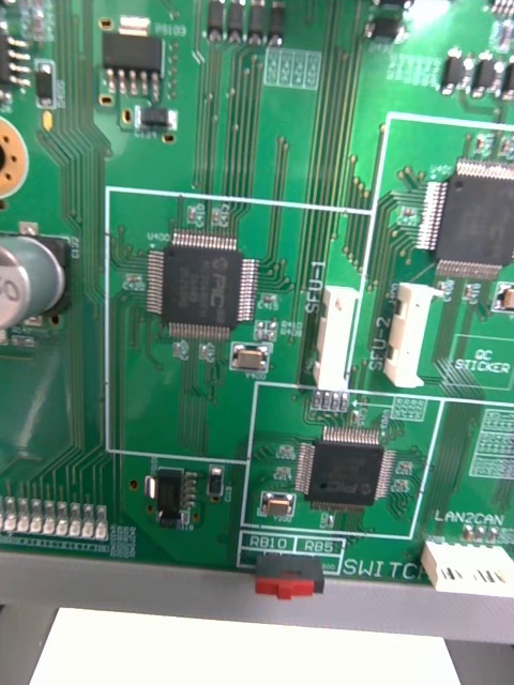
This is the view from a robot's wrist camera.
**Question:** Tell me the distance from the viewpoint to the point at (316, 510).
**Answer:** The point at (316, 510) sits about 2.5 inches away.

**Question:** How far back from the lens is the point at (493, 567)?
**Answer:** Roughly 2.5 inches from the viewpoint.

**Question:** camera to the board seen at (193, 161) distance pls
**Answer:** I'd say 2.0 inches.

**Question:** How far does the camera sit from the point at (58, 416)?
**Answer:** 2.4 inches.

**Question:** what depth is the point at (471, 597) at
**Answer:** Roughly 2.7 inches from the viewpoint.

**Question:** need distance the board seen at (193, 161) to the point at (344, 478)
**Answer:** 1.9 inches or so.

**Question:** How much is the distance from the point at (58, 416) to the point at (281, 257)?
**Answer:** It comes to 1.5 inches.

